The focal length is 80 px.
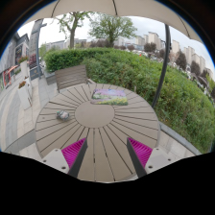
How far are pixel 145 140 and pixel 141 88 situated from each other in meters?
1.598

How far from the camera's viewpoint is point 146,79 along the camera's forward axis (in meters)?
1.603

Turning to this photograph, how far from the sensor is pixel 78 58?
310.7 cm

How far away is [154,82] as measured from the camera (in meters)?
1.472

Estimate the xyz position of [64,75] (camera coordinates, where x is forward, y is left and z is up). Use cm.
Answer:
(106.1, 63.3, 47.1)

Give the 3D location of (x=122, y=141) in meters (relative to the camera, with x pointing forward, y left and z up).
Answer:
(0.370, -0.070, -0.162)

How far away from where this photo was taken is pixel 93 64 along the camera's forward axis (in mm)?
2471

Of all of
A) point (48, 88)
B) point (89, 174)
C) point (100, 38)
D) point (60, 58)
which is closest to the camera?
point (89, 174)

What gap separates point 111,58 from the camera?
2.696 m

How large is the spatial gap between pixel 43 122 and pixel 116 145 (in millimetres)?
454

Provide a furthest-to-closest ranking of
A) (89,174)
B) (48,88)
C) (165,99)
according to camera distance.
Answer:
(48,88) > (165,99) > (89,174)

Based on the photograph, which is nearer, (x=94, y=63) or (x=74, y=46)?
(x=94, y=63)

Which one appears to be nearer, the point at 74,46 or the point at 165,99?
the point at 165,99

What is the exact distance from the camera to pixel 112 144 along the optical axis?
1.179 ft

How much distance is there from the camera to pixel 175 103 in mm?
1291

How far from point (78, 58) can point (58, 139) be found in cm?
376.9

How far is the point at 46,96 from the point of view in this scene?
6.549 ft

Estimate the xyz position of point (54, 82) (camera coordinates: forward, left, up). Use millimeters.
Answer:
(2682, 2082, 980)

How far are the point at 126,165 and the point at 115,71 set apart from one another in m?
2.335

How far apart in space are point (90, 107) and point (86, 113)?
67 millimetres

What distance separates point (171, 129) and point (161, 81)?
1.154 metres

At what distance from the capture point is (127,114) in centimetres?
51.5

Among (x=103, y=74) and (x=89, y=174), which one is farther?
(x=103, y=74)
